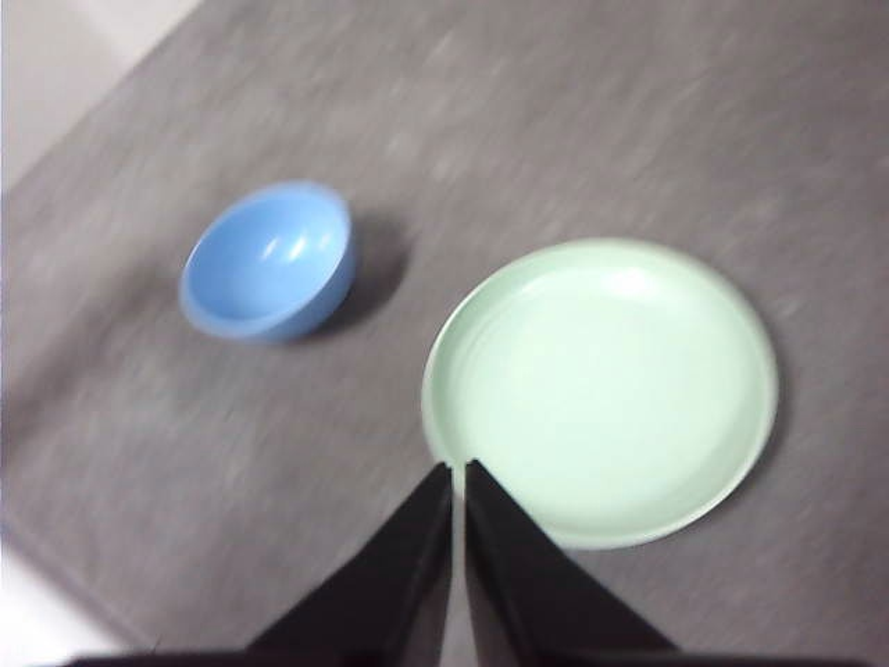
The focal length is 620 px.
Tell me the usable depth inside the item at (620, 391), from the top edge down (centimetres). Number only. 2
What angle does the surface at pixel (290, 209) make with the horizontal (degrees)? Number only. 64
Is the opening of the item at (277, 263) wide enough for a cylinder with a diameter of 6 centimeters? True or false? true
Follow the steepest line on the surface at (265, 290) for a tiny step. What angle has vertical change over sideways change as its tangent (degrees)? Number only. 23
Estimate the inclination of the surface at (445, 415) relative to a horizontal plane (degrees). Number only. 42
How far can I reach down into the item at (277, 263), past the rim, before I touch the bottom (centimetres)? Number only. 5
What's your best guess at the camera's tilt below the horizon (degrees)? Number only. 54
